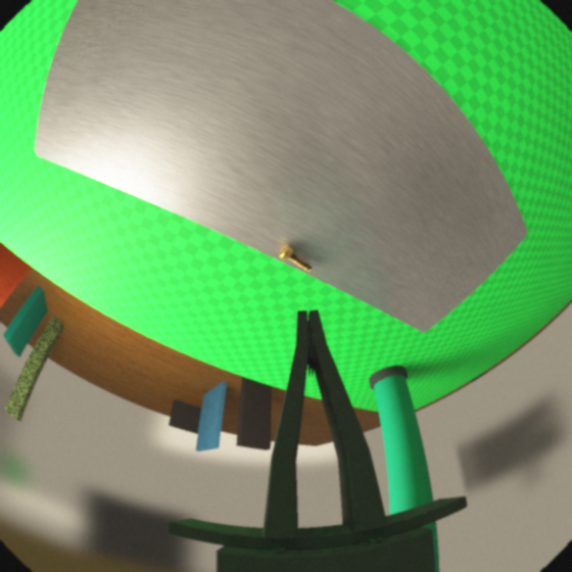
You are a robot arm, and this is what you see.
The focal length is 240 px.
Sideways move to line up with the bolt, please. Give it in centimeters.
Left by 1.0 cm.
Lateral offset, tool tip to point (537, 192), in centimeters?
Right by 35.8 cm.
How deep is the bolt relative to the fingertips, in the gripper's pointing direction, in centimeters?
Approximately 11.7 cm.
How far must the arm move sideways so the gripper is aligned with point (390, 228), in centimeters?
Right by 10.6 cm.
